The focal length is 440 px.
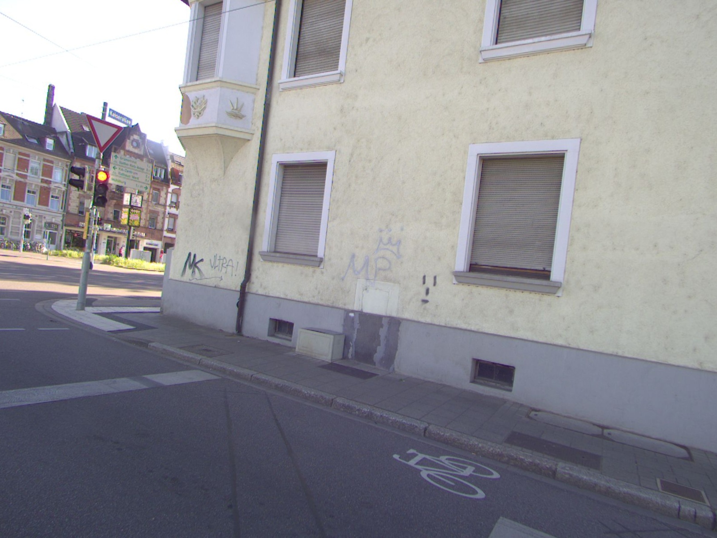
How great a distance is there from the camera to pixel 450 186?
7023 millimetres

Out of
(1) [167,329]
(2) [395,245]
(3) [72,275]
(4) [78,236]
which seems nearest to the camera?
(2) [395,245]

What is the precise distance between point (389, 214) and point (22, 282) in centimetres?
1351

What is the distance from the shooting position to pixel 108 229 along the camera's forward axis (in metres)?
56.7

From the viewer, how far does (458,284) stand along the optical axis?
6853 mm

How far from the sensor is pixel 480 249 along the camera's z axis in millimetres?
6901

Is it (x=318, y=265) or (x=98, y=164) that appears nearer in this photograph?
(x=318, y=265)

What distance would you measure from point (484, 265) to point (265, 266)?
4.31 meters

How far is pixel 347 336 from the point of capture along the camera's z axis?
25.2 ft

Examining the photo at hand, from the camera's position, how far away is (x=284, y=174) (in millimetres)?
8947

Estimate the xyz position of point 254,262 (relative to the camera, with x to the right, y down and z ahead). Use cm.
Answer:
(-212, -13, 900)

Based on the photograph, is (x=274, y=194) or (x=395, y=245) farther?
(x=274, y=194)

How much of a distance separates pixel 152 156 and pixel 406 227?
225ft

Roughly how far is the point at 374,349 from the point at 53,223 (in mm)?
59217

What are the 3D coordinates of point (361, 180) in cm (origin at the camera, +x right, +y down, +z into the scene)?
(5, -151, 786)

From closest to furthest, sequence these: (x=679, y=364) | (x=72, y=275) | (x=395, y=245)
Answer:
(x=679, y=364), (x=395, y=245), (x=72, y=275)

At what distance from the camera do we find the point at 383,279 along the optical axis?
750 centimetres

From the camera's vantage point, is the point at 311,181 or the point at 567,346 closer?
the point at 567,346

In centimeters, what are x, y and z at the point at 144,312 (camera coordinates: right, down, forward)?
(-520, 101, 1059)

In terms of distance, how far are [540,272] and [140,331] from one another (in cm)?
717

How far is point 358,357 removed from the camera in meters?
7.55

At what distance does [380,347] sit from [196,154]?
603 cm

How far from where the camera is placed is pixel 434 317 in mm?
7004
